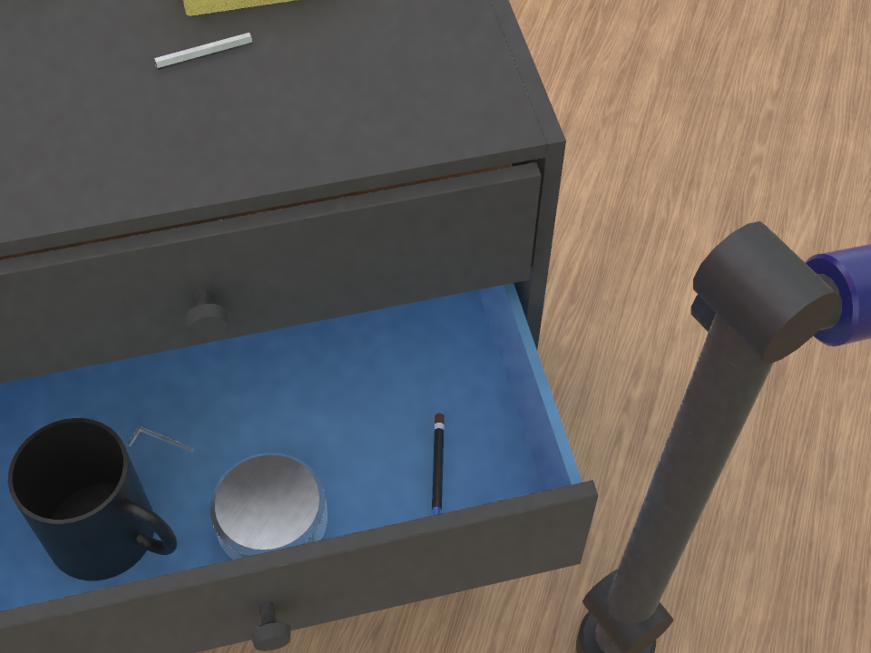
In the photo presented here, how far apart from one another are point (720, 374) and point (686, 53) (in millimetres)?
982

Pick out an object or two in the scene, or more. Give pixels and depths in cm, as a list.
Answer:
- mug (78,484): 92.3 cm
- hex key (158,436): 95.6 cm

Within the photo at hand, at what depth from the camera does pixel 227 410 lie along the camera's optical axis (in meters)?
0.974

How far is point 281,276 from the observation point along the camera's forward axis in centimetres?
81.0

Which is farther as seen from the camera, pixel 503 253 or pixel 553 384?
pixel 553 384

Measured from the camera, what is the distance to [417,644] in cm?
115.5

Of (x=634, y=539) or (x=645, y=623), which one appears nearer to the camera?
(x=634, y=539)

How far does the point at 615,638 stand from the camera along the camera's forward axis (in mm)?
1051

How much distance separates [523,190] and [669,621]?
45.9 centimetres

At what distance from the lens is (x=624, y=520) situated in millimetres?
1228

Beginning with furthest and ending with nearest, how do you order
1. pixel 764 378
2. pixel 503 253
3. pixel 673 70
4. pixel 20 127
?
pixel 673 70 → pixel 503 253 → pixel 20 127 → pixel 764 378

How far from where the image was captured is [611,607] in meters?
1.043

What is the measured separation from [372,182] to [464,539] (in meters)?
0.246

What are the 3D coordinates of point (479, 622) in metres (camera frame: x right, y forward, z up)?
(0.043, 1.167, -0.287)

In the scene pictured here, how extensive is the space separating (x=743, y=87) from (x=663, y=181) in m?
0.202

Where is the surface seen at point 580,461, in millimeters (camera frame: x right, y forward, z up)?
(152, 1266, -141)

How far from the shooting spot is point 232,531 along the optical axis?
87.7cm

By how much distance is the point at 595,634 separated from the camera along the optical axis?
1.125 metres
